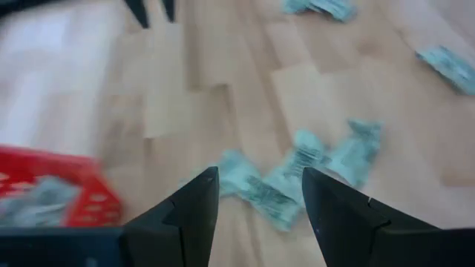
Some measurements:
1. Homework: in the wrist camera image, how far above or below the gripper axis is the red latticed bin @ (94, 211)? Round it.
Around 0.05 m down, I think.
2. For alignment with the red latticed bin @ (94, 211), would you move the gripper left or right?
Confirmed: left.
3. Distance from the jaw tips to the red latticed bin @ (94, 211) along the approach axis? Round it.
Roughly 0.03 m ahead of the tips.
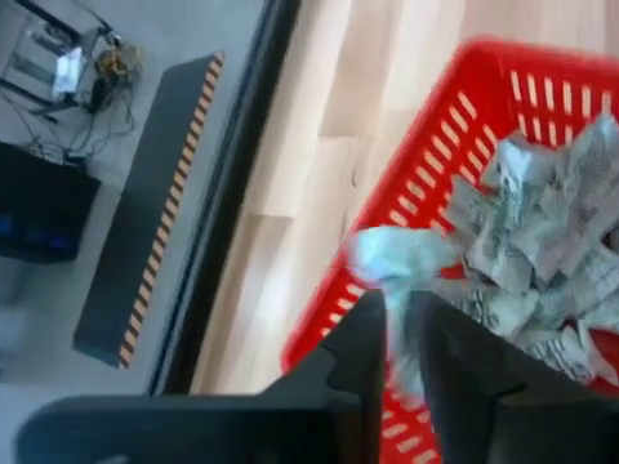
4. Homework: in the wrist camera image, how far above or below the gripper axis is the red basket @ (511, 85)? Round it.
Around 0.06 m up, I think.
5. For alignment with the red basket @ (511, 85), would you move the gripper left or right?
Confirmed: right.
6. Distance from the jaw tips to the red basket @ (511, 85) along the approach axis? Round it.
Roughly 0.08 m ahead of the tips.
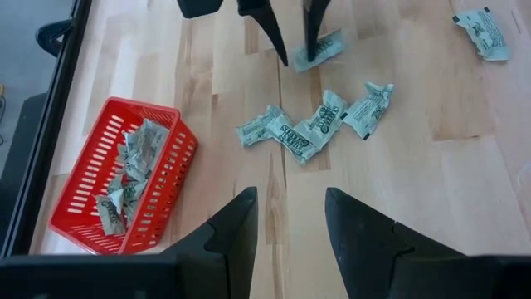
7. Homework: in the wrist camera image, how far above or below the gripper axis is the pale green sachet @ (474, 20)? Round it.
Around 0.08 m up, I think.
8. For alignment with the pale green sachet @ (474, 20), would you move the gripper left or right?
Confirmed: right.
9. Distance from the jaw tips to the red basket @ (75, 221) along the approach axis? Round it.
Roughly 0.15 m ahead of the tips.
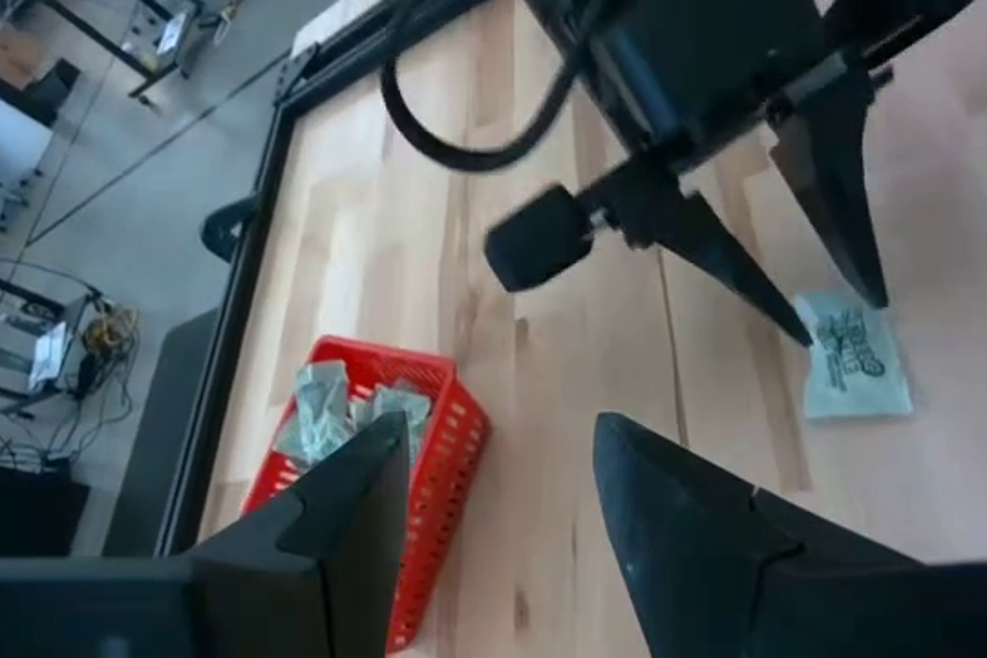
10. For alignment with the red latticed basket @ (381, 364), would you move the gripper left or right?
Confirmed: left.
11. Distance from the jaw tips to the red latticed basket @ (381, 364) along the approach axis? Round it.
Roughly 0.21 m ahead of the tips.
